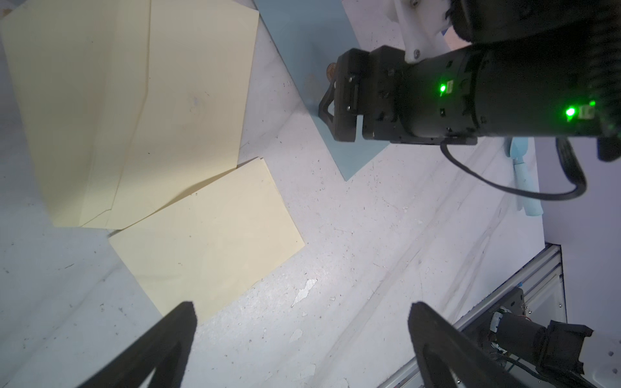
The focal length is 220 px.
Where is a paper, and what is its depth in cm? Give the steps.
Location: (201, 249)
Edges: (184, 197), (238, 297)
Apparent size = sqrt((238 - 184)^2 + (297 - 197)^2) = 114 px
Actual size ≈ 10.7 cm
Distance = focal length * actual size / apparent size = 220 * 10.7 / 114 = 20.6 cm
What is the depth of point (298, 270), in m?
0.251
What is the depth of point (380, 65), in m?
0.166
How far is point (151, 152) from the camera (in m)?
0.190
